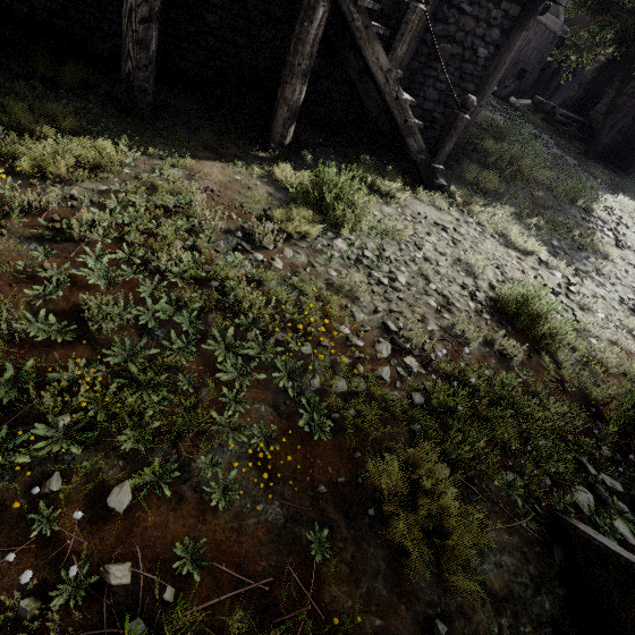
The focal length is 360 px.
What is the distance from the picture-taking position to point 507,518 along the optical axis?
10.2 ft

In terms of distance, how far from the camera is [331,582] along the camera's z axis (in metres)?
2.29

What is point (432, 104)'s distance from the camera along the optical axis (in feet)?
29.7

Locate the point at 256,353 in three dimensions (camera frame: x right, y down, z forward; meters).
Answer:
(-0.55, 0.32, 3.26)

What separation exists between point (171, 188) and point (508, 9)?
8.43 meters

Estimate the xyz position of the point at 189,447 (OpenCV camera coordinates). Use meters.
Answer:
(-0.90, 0.91, 2.56)

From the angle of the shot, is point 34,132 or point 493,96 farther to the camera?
point 493,96

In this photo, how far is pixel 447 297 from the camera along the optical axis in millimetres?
5214

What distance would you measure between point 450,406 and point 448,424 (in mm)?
200

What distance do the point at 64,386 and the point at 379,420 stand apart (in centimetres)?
250

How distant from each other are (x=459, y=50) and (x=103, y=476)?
405 inches

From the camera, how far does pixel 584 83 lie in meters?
23.8

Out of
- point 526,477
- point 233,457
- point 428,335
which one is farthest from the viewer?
point 428,335

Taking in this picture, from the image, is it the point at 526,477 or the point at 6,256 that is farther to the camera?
the point at 526,477

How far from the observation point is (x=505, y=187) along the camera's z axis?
9715 millimetres

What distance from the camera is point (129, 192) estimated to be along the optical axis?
4250 mm

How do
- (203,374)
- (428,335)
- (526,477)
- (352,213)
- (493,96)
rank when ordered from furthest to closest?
(493,96), (352,213), (428,335), (526,477), (203,374)

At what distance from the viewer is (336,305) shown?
4.22 m

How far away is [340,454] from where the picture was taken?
9.68 ft

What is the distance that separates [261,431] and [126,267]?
205 centimetres

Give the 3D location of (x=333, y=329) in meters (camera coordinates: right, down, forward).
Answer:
(0.17, 0.13, 3.93)

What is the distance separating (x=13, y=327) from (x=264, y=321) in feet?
6.57

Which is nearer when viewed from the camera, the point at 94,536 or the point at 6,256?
the point at 94,536
